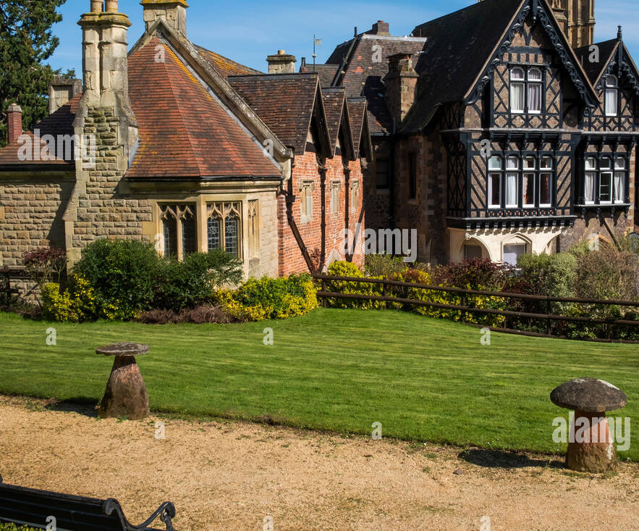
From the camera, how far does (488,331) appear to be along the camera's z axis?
1876 cm

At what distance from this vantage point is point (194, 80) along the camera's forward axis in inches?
854

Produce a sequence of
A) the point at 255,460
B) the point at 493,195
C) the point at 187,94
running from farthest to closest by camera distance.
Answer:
1. the point at 493,195
2. the point at 187,94
3. the point at 255,460

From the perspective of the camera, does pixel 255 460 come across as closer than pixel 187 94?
Yes

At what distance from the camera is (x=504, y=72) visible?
29.8 metres

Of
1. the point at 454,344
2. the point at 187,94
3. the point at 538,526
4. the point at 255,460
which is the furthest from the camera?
the point at 187,94

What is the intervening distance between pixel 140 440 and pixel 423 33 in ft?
109

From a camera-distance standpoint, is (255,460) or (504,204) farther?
(504,204)

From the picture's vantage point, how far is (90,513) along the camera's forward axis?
599cm

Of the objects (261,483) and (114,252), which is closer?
(261,483)

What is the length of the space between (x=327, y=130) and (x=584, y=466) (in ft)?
56.1

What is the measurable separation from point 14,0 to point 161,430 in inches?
1928

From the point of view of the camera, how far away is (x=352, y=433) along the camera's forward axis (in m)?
10.2

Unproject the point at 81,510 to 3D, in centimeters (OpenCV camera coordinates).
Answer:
(-193, 199, 604)

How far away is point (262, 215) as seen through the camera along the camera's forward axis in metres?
20.5

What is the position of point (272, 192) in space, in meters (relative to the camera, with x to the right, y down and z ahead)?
(-1.34, -2.11, 21.13)

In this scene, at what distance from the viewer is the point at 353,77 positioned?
3591 cm

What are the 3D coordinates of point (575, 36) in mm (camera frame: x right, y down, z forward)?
(18618, -16646, 51546)

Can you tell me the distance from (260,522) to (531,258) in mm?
18161

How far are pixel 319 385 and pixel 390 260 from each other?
1423cm

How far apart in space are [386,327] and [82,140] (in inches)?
364

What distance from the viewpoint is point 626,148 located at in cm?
3340

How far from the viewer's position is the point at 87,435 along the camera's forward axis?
33.5 ft
